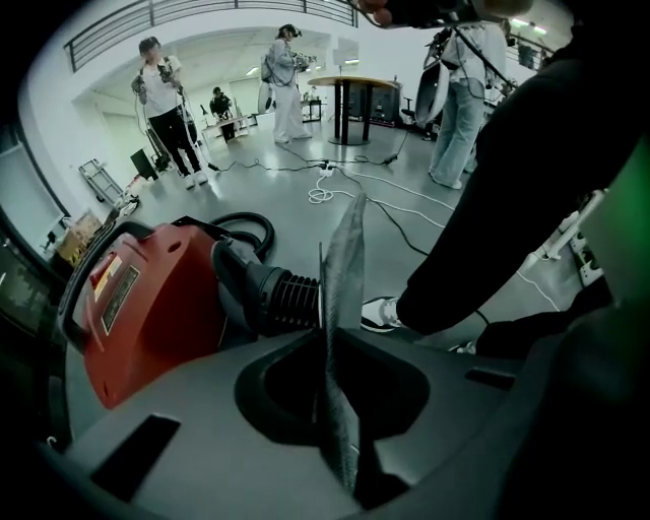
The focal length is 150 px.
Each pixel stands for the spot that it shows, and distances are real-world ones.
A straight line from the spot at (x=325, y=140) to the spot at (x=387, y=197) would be 1.57 m long.
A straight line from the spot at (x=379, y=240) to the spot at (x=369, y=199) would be 0.33 m long.
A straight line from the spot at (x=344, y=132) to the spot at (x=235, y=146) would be 1.99 m long.
